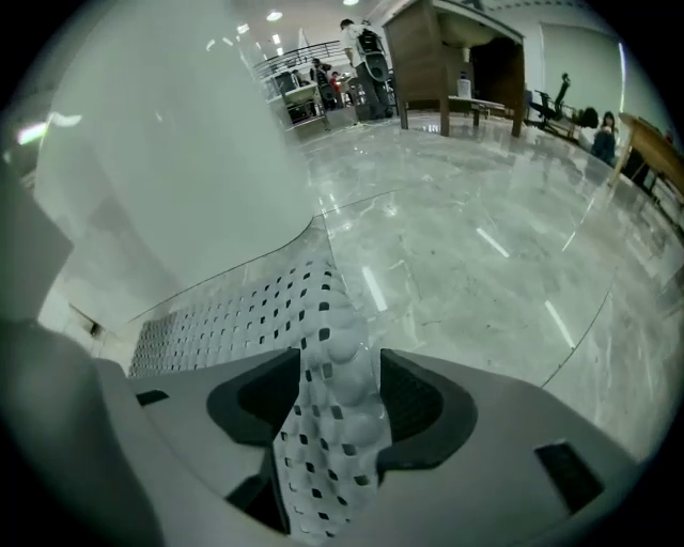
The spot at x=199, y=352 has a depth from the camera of 19.5 centimeters.
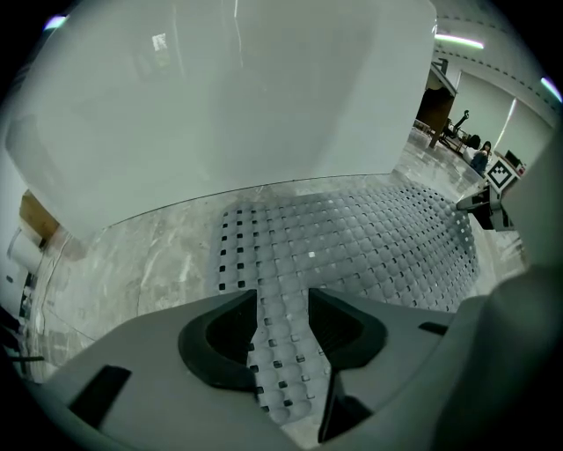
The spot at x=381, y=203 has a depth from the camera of 27.6 centimeters.
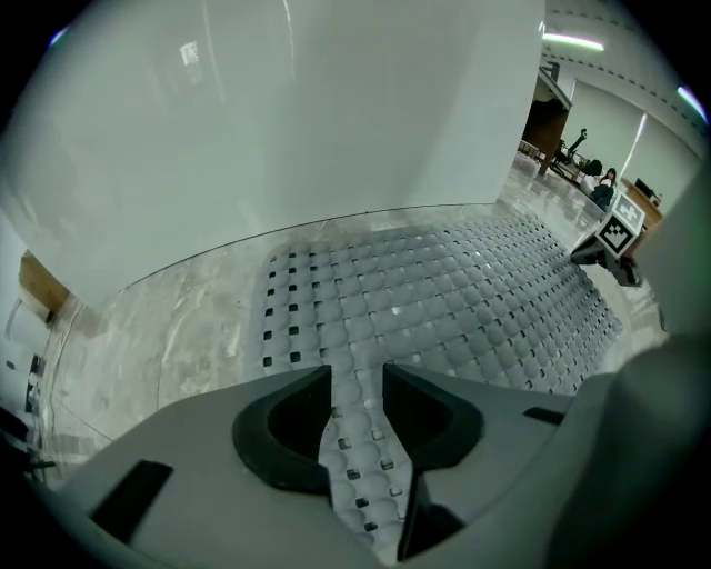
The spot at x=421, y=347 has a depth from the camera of 15.4 centimeters.
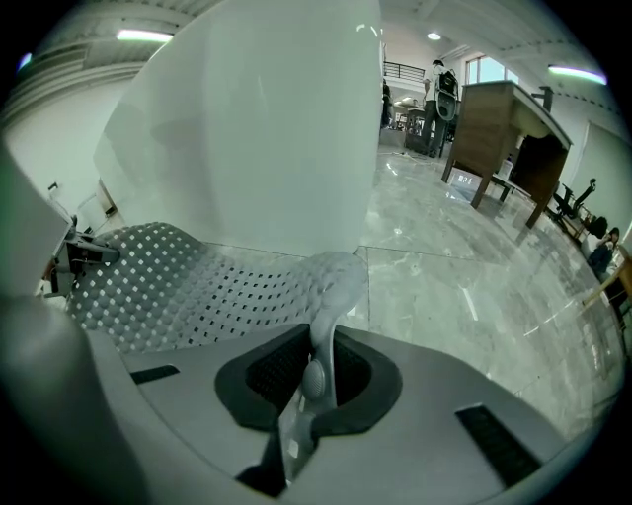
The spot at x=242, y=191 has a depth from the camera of 28.9 centimeters.
